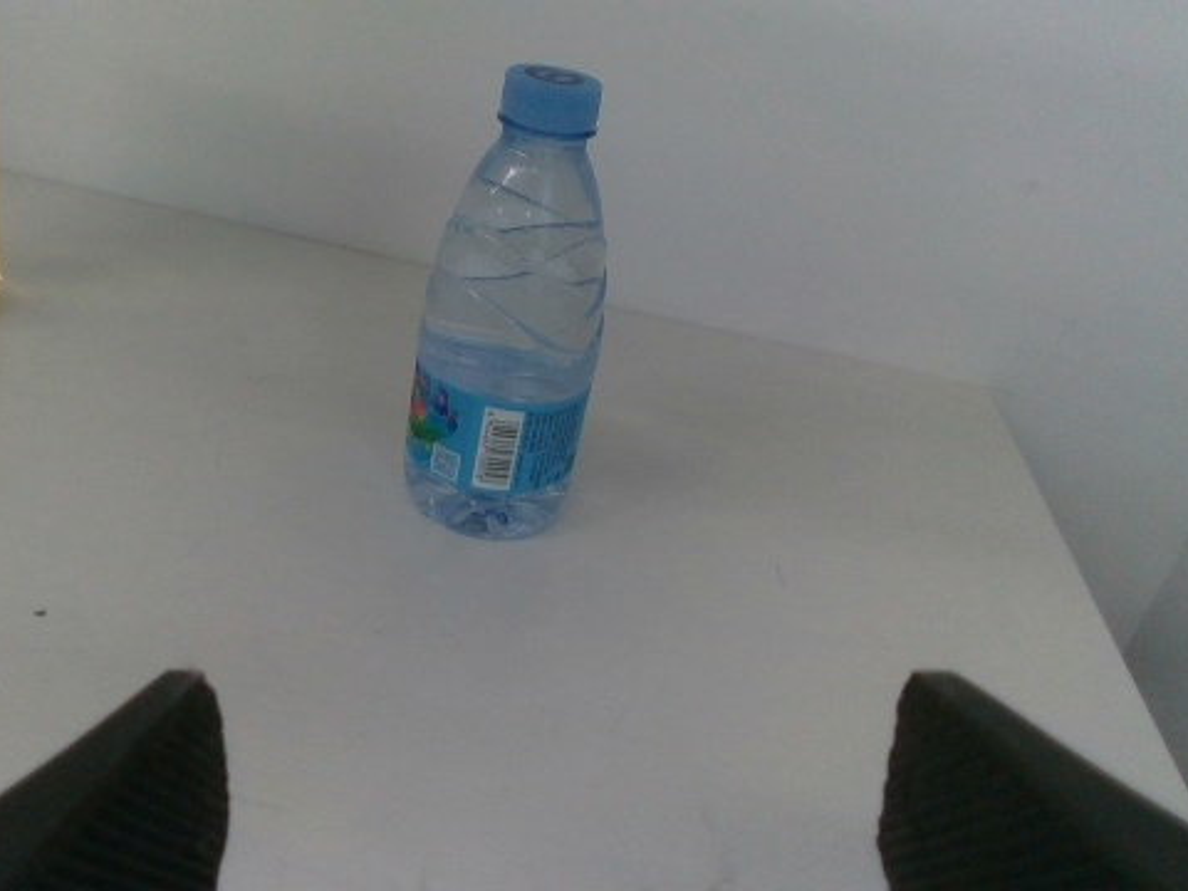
Query: Quick check: width of the blue cap at [550, 95], in cm?
Result: Around 3.0 centimeters, I'd say.
